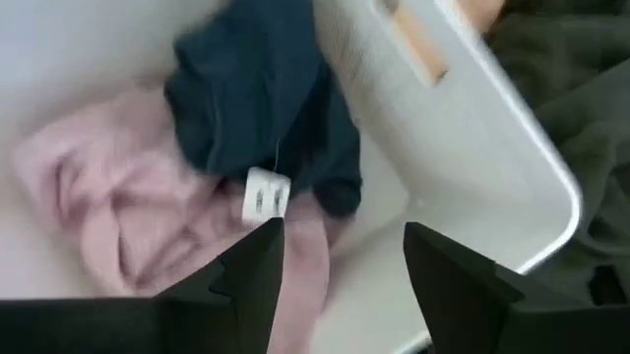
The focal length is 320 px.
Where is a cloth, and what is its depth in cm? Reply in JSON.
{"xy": [254, 97], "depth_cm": 23.7}
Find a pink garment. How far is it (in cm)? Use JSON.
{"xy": [148, 216], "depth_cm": 25.1}
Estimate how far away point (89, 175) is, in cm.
23.8
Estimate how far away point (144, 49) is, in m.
0.272
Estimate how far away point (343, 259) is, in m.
0.301
